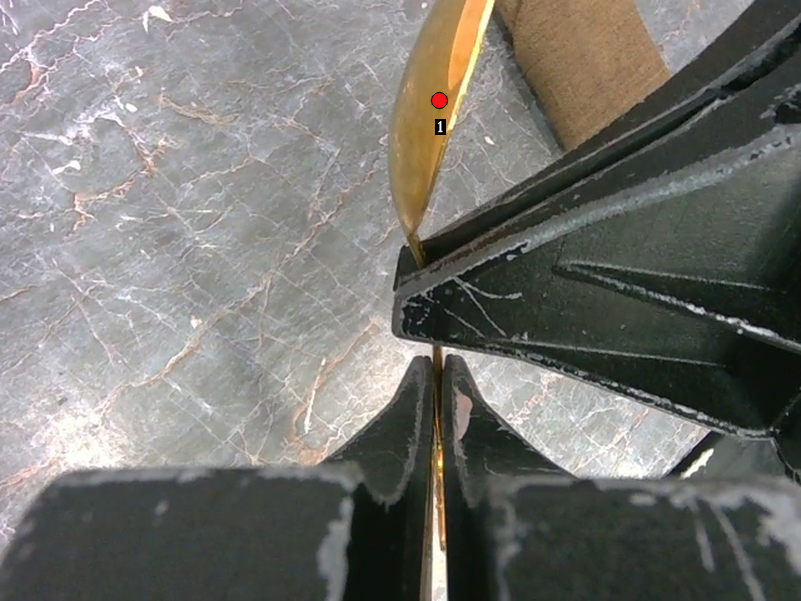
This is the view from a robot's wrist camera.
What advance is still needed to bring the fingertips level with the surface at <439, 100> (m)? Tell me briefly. Something like 0.013 m.
